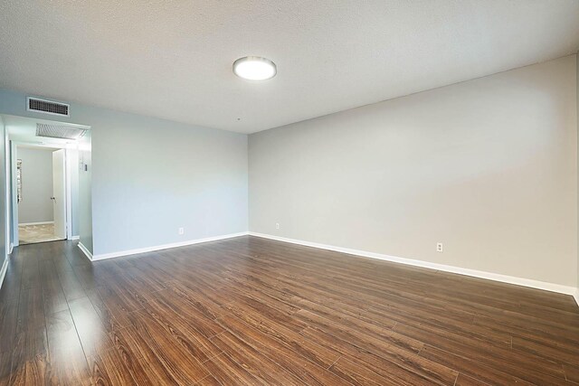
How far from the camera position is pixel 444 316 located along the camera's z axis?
2.22 m

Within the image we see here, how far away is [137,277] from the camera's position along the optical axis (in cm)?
323

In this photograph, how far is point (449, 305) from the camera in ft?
7.98

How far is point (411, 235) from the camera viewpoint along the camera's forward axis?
368 centimetres

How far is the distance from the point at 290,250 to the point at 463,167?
299cm

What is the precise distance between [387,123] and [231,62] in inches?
99.3

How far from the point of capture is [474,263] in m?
3.17

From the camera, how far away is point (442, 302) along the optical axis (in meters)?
2.49

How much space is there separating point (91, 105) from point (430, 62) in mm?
4804

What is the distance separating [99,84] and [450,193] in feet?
15.6

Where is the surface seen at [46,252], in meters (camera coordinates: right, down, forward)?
(-4.53, 1.11, 4.61)

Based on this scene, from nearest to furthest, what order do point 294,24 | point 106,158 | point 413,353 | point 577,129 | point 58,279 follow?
point 413,353, point 294,24, point 577,129, point 58,279, point 106,158

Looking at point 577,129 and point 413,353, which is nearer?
point 413,353

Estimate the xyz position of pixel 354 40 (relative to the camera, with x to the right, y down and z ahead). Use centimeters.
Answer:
(59, -140, 226)

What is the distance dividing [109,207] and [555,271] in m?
6.14

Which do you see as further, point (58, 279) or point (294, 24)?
point (58, 279)

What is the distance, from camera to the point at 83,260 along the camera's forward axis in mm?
4059

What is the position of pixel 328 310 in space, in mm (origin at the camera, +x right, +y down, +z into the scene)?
(372, 1113, 2340)

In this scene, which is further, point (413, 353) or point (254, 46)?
point (254, 46)

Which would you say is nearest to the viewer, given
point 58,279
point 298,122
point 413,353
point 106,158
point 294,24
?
point 413,353

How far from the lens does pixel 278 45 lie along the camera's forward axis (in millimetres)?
2334

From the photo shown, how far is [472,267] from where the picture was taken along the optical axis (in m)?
3.17

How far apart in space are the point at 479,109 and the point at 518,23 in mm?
1211
